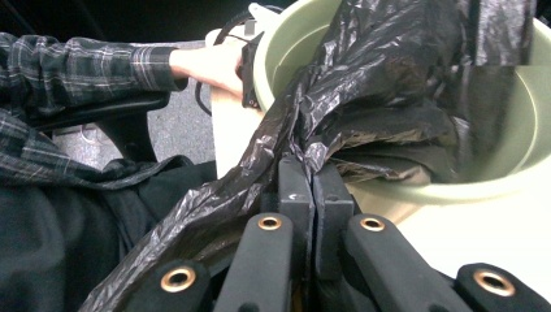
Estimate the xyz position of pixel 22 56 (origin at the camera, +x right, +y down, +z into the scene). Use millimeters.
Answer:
(-356, -140, 396)

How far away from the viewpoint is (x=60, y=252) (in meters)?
0.301

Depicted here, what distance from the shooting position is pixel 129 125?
0.529 meters

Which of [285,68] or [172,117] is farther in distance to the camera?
[172,117]

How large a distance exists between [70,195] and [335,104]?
0.399 m

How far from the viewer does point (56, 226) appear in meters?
0.316

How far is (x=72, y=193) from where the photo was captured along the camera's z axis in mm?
374

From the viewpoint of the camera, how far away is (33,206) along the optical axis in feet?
1.041

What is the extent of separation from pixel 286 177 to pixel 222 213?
0.087 ft

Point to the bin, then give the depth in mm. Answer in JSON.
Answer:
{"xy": [513, 182], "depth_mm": 155}

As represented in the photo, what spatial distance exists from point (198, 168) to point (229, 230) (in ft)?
1.386

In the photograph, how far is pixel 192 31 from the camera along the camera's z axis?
1.264 meters

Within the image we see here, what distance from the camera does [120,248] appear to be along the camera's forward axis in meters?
0.384

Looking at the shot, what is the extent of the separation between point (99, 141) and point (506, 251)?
4.601ft

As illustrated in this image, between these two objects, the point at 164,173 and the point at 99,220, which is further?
the point at 164,173

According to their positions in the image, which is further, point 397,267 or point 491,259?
point 491,259

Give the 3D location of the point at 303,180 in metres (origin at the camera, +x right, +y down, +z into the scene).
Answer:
(0.009, 0.007, 0.086)

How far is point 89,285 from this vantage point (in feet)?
1.053
